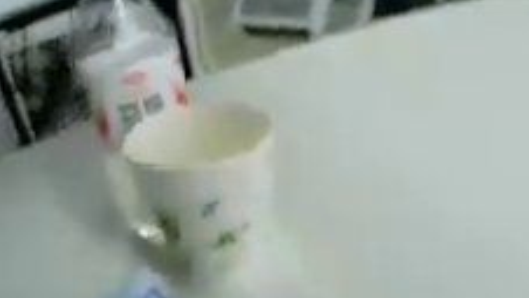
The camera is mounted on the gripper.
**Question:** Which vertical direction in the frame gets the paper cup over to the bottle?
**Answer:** up

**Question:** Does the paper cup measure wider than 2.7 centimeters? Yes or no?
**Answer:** yes

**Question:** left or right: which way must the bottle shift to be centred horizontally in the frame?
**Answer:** right

